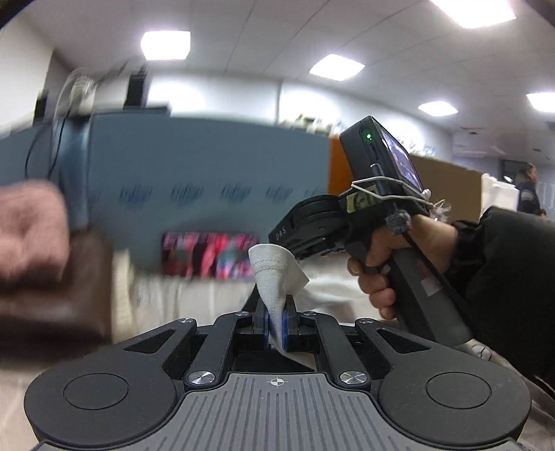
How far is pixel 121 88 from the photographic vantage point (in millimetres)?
2786

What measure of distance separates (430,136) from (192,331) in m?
6.006

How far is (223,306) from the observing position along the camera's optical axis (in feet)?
1.092

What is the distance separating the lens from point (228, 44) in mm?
2491

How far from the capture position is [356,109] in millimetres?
4068

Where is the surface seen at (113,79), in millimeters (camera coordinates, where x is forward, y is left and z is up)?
(2710, 2445, 2351)

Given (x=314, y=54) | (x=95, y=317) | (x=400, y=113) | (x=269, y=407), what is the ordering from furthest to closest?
(x=400, y=113) > (x=314, y=54) > (x=95, y=317) > (x=269, y=407)

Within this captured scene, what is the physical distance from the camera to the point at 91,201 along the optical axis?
1.035 ft

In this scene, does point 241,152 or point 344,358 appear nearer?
point 344,358

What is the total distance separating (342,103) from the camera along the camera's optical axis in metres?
3.979

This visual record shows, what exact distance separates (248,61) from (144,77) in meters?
3.475

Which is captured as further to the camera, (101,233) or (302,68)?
(302,68)

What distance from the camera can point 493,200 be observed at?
0.694 meters

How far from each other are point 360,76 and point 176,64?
273.6 centimetres

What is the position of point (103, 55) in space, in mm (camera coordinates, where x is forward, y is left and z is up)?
(2150, 2298, 2401)

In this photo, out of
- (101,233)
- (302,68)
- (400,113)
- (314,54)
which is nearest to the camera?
(101,233)

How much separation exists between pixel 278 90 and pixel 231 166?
392.6 cm

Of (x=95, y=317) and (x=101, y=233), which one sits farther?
(x=101, y=233)

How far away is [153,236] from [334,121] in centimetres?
426.7

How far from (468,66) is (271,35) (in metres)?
2.419

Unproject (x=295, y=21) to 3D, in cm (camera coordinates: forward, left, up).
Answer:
(197.0, -16.8, 223.6)

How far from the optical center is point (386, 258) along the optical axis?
7.18 inches

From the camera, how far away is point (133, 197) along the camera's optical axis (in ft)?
1.150
